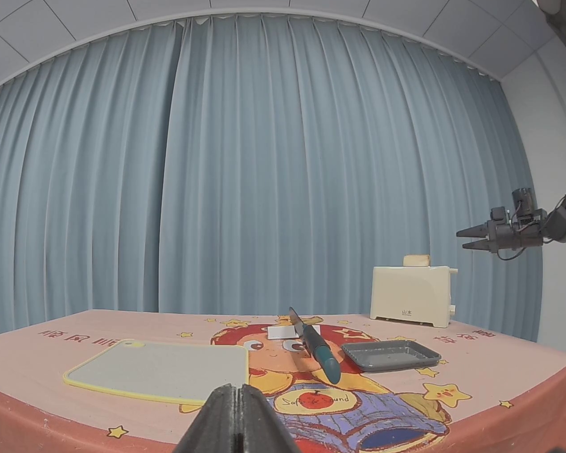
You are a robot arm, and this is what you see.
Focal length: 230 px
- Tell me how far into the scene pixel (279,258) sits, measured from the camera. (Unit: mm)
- About 1198 millimeters
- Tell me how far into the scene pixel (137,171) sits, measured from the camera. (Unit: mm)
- About 1159 millimeters
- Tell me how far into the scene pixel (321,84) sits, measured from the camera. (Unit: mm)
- About 1476 millimeters
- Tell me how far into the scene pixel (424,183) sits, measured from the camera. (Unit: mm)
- About 1468 millimeters
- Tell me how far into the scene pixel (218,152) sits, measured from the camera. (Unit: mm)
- About 1271 millimeters
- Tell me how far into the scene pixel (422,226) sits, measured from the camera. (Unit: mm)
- About 1420 millimeters
